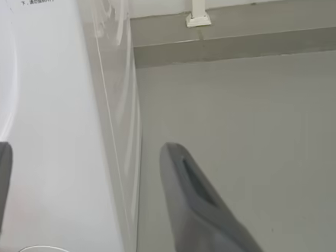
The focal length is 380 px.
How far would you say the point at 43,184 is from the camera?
0.423 metres

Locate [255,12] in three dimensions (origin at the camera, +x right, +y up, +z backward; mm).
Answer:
(271, 368, -1310)

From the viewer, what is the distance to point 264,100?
1.015 meters

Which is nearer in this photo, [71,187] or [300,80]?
[71,187]

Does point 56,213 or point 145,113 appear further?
point 145,113

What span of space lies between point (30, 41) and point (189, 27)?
3.196ft

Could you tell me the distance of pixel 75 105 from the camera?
1.189ft

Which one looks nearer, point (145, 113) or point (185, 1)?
point (145, 113)

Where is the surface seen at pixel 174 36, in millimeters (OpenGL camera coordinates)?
(15, 279, -1209)

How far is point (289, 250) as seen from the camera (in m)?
0.648

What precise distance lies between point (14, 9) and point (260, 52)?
98.8 centimetres

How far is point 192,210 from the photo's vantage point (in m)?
0.087

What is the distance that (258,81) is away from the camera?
1092 mm

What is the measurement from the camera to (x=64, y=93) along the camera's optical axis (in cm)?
35.4

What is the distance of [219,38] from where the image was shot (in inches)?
46.42

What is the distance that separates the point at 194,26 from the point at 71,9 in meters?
0.979

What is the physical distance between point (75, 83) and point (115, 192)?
0.529ft

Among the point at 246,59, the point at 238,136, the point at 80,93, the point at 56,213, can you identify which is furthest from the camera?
the point at 246,59

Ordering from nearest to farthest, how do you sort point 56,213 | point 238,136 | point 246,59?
point 56,213 → point 238,136 → point 246,59

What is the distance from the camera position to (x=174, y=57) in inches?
47.04

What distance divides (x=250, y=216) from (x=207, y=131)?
10.31 inches

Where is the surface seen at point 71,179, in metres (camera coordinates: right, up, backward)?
(-0.109, -0.062, -0.419)

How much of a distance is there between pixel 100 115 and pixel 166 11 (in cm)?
101.0
